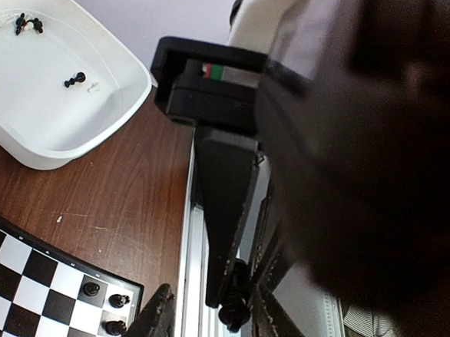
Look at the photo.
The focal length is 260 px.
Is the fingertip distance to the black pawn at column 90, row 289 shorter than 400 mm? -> Yes
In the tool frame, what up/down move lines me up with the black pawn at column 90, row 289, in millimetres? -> Move the gripper 138 mm down.
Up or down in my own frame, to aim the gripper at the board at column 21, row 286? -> The gripper should go down.
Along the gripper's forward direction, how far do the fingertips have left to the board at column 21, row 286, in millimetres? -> 54 mm along the approach axis.
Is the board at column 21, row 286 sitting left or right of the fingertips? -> For the board at column 21, row 286, it's left.
